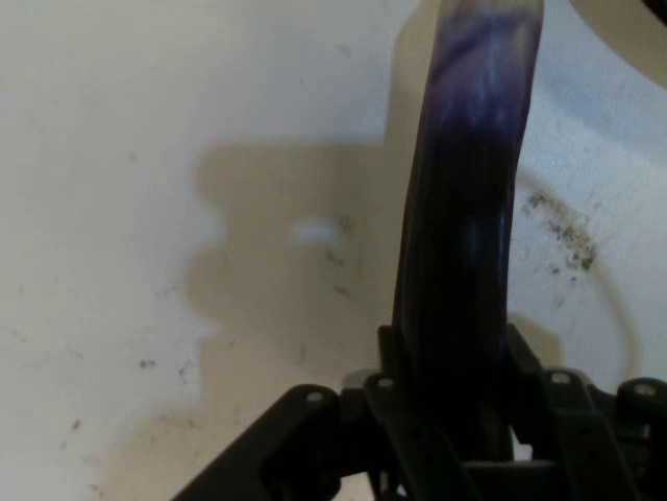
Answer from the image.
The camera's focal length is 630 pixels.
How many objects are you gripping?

You are gripping one object.

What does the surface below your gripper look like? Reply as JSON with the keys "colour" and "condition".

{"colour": "white", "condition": "marked with dark specks"}

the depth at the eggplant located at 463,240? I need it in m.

0.160

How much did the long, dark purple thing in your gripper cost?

Can't tell from the photo.

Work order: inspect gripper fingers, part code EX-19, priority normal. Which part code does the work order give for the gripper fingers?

Part code EX-19

